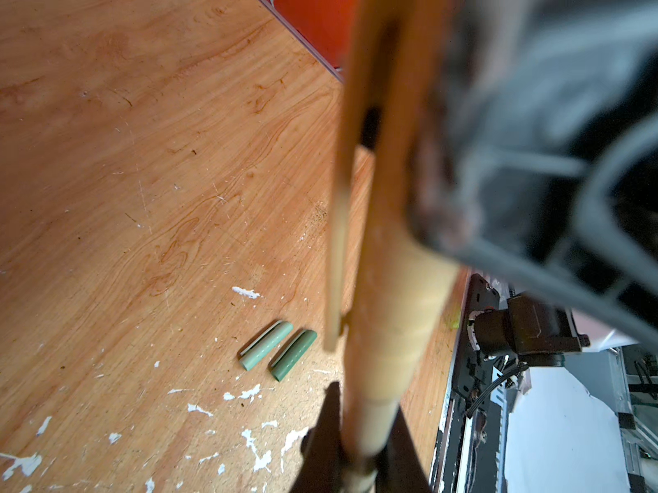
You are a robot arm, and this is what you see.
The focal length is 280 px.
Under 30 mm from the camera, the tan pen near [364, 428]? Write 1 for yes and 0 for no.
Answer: 0
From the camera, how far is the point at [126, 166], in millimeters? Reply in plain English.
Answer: Close to 293 mm.
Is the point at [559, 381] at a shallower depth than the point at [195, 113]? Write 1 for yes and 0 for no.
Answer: 0
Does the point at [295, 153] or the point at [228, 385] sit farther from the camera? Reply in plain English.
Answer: The point at [295, 153], it's more distant.
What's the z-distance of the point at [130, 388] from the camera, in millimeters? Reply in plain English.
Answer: It's roughly 244 mm from the lens.
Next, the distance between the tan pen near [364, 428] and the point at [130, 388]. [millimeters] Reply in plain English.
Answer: The distance is about 255 mm.
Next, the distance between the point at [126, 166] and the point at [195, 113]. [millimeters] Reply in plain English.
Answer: My estimate is 98 mm.
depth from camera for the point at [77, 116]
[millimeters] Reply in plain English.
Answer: Depth: 288 mm.
